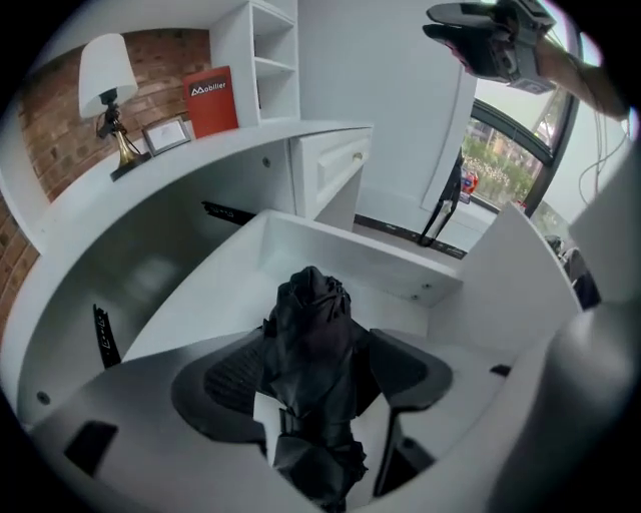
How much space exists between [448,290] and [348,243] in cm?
15.3

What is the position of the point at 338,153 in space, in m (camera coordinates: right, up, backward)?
(0.038, 0.219, -0.287)

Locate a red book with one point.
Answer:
(210, 100)

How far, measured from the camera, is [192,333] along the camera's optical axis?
14.1cm

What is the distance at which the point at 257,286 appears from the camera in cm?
22.7

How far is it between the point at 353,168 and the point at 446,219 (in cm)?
92.9

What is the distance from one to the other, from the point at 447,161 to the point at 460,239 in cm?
62.6

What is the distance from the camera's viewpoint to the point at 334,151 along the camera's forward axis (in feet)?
0.88

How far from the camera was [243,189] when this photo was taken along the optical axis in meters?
0.24

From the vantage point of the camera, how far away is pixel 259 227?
21.8 centimetres

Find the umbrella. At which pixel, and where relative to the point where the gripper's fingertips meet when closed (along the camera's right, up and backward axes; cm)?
(312, 341), offset (-1.4, -2.3, -1.4)

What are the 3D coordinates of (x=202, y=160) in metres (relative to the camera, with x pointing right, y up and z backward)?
(-0.077, 0.062, -0.074)

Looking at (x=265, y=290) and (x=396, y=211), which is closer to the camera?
(x=265, y=290)

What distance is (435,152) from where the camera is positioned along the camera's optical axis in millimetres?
670

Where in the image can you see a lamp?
[108, 85]

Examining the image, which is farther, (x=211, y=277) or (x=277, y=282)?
(x=277, y=282)

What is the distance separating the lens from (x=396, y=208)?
40.66 inches

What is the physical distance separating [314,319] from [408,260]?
12.8cm

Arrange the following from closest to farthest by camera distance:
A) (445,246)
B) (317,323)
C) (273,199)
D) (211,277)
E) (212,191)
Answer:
(317,323), (211,277), (273,199), (212,191), (445,246)

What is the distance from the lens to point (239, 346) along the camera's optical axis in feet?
0.21
